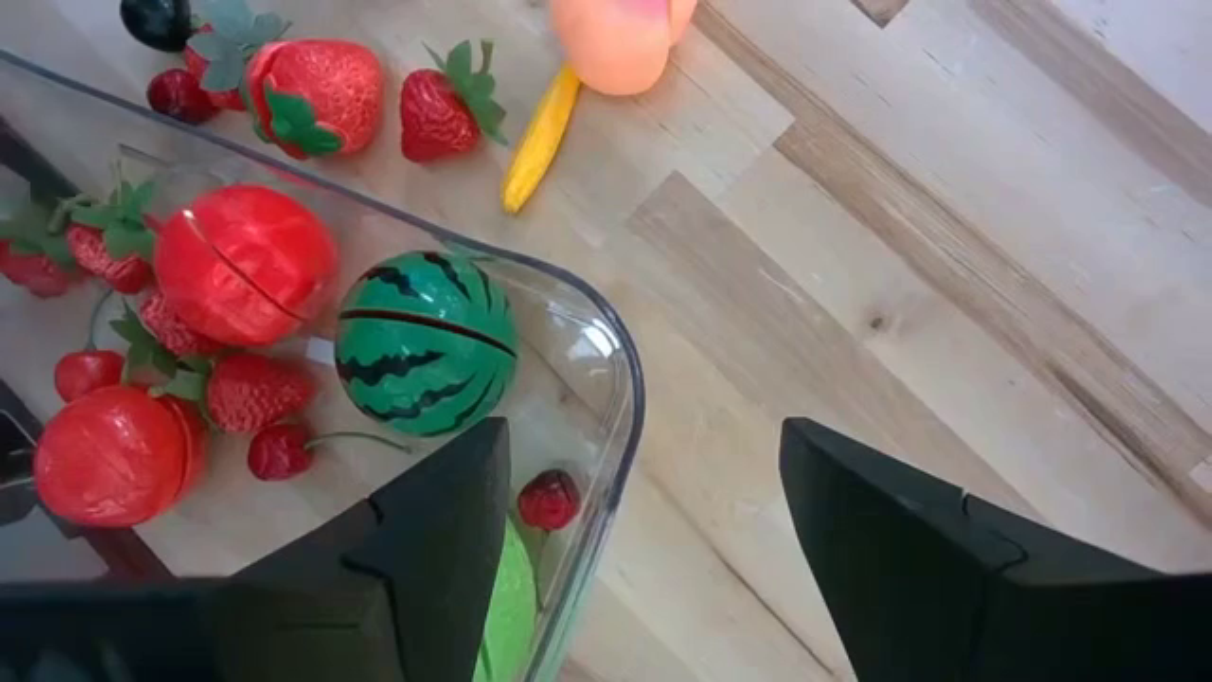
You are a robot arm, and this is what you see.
Determine the physical width of the small striped watermelon located at (427,332). Answer in cm. Just the number.

5.7

Compute the depth of the peach in camera coordinates. Answer in cm. Just the number.

20.2

Work out how far the small striped watermelon located at (427,332) is from the peach located at (620,35). Answer in cm. Just the number.

11.5

